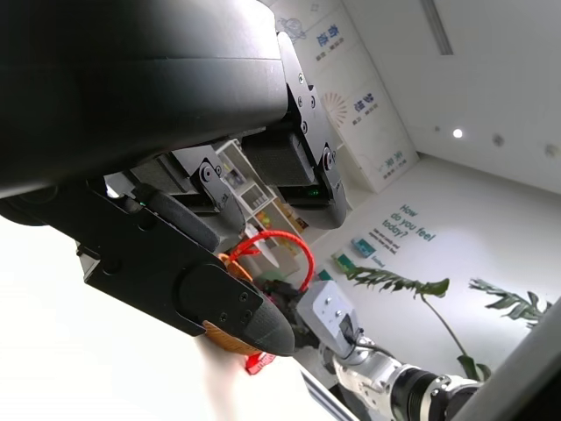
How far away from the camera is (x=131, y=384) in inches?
13.33

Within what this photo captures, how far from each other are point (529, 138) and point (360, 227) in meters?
1.81

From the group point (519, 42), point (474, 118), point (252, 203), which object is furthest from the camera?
point (252, 203)

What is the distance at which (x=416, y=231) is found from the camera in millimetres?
3328

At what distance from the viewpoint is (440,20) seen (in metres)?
2.45

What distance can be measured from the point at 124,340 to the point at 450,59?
9.729 ft

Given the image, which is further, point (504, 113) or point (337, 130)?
point (337, 130)

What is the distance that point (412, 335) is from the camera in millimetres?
2630

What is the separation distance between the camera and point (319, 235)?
13.863ft

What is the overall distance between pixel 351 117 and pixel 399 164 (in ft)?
2.77

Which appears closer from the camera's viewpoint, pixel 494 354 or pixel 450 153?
pixel 494 354

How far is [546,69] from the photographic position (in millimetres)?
2020

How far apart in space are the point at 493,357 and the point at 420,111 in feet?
7.51

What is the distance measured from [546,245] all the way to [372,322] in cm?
141.4

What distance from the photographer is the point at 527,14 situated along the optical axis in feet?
6.23

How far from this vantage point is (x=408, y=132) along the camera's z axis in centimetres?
391.9

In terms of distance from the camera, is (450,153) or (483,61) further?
(450,153)

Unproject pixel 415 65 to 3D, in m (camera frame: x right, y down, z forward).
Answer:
(1.132, -1.269, 3.013)

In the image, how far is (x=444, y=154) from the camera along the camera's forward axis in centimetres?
359.6

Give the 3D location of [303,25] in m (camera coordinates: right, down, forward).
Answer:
(0.175, -1.757, 3.284)

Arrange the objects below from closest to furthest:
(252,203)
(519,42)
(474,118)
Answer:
(519,42)
(474,118)
(252,203)

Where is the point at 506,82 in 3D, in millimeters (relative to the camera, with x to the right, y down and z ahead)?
(1493, -864, 2325)

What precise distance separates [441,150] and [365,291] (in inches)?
66.04
